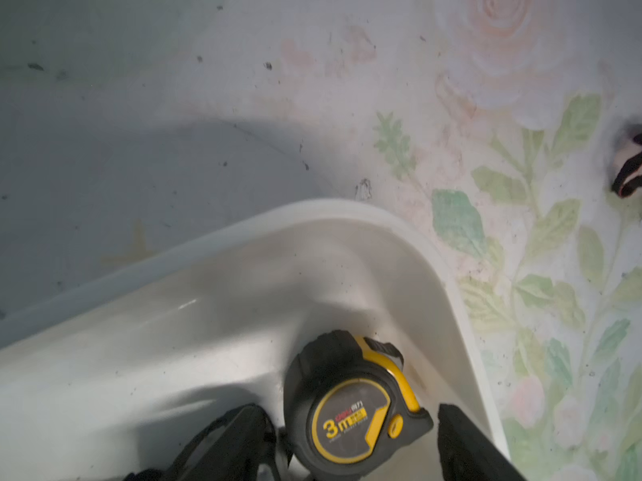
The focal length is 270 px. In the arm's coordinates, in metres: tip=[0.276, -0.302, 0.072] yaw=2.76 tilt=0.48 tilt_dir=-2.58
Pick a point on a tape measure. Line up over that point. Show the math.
Tape measure: pixel (354, 415)
Going straight down, the gripper lands at: (334, 378)
Offset right in the picture: about 0.009 m
Offset up in the picture: about -0.016 m
Picture right, in the arm's axes = (cos(yaw), sin(yaw)) = (cos(2.76), sin(2.76)) = (-0.928, 0.372)
Picture up, in the arm's axes = (-sin(yaw), cos(yaw)) = (-0.372, -0.928)
Move = offset right * picture right + offset up * picture up = 0.009 * (-0.928, 0.372) + (-0.016) * (-0.372, -0.928) = (-0.002, 0.018) m
Goal = tip + move = (0.276, -0.302) + (-0.002, 0.018) = (0.274, -0.284) m
Length of the move = sqrt((-0.002)^2 + 0.018^2) = 0.018 m
Already lined up (within 0.02 m)? 0.018 < 0.02, so yes
